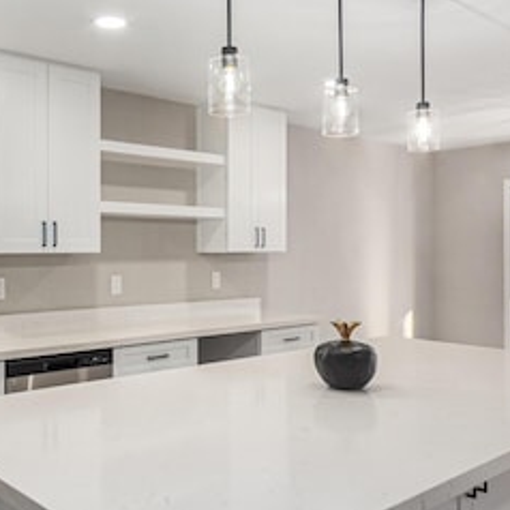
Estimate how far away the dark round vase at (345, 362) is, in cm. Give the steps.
Endpoints: (313, 363), (377, 363)
Physical size ≈ 21.4 cm
Size in pixels = 377 - 313 = 64 px
Focal length ≈ 660 px
Distance = focal length * physical size / size in pixels = 660 * 21.4 / 64 = 220.7 cm
